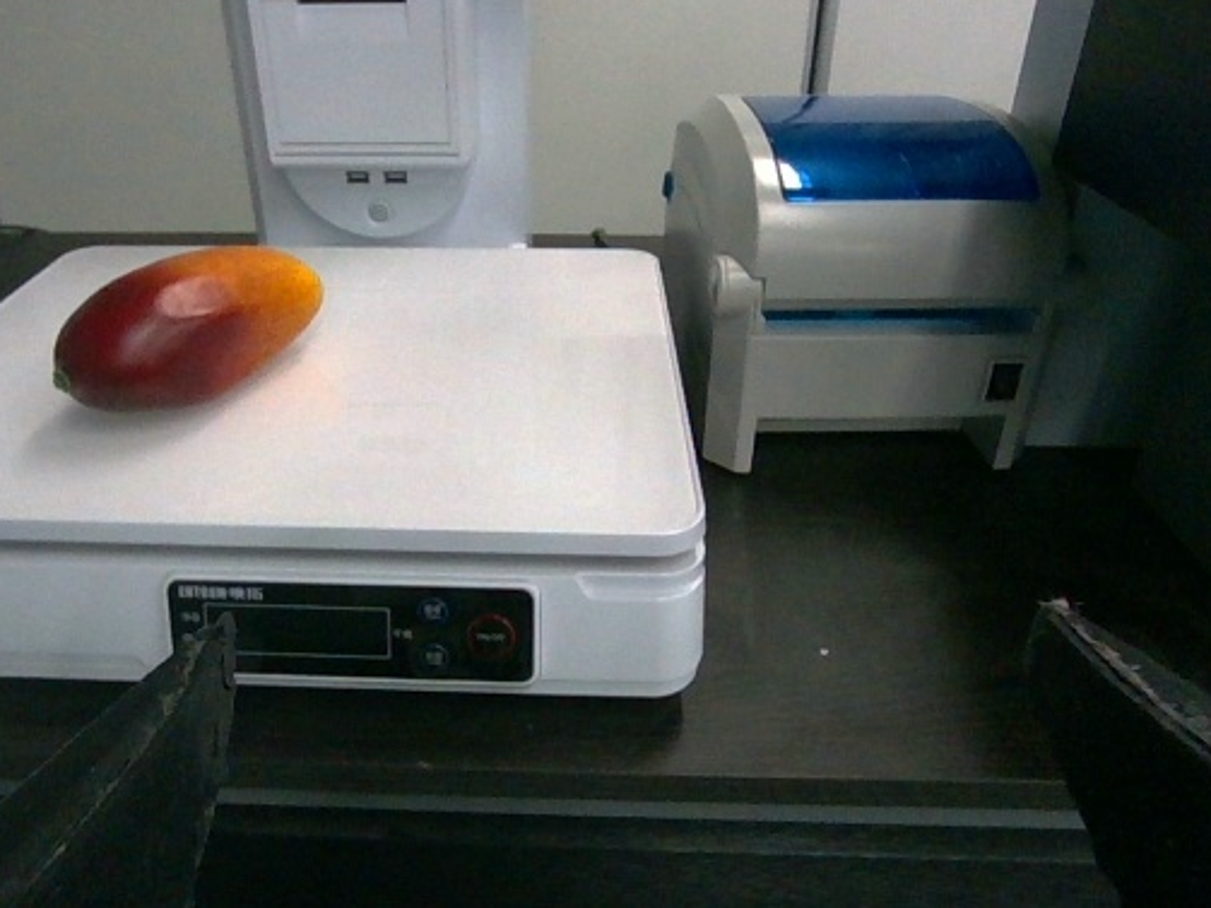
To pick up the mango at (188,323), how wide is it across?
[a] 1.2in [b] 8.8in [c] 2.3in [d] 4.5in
[c] 2.3in
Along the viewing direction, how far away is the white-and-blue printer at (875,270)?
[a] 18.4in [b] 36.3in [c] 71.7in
[a] 18.4in
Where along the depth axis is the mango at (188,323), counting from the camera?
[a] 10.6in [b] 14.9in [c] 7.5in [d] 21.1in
[b] 14.9in
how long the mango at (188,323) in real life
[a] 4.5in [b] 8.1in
[a] 4.5in
